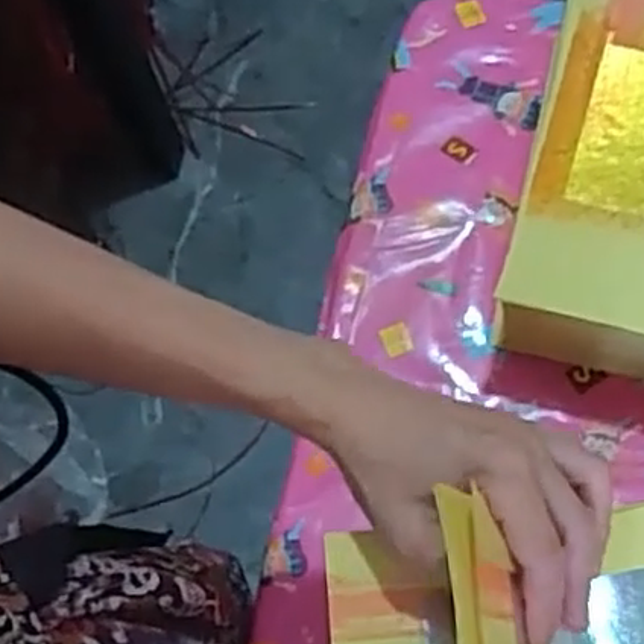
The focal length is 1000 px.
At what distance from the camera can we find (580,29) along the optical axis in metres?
0.635

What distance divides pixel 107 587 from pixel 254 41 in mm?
1344

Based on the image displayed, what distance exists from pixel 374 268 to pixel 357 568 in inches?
10.70

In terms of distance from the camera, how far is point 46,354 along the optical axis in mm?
418

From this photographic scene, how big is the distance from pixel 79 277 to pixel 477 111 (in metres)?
0.384

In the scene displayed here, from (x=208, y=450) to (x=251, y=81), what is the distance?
0.609 meters

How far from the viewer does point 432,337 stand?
65.4cm

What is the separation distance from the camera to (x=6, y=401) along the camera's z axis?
845 mm

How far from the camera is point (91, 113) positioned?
1623 millimetres

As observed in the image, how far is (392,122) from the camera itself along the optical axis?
0.715m

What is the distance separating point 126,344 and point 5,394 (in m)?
0.469

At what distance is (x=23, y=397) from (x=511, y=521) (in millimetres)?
562

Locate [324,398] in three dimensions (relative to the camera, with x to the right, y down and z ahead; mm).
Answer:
(2, 33, 426)

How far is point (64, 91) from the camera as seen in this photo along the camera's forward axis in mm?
1610

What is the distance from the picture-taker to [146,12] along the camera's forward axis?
62.37 inches

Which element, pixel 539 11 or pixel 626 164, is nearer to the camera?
pixel 626 164

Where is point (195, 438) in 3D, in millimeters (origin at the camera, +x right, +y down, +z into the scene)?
(-181, 172, 1467)

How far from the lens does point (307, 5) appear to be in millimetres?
1715

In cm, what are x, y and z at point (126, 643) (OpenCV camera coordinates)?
(-8.9, 14.8, 45.4)
